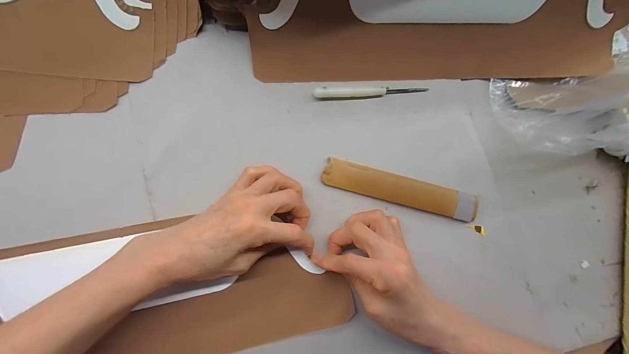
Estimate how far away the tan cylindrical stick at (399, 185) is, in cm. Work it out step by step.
Edges: (323, 169), (477, 211)
Physical size ≈ 17.5 cm
Size in pixels = √((477 - 323)² + (211 - 169)²) = 160 px
Focal length ≈ 280 px
Distance from the camera = focal length × physical size / size in pixels = 280 × 17.5 / 160 = 30.6 cm
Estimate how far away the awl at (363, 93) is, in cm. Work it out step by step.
Edges: (313, 91), (426, 91)
Physical size ≈ 12.7 cm
Size in pixels = 426 - 313 = 113 px
Distance from the camera = focal length × physical size / size in pixels = 280 × 12.7 / 113 = 31.5 cm
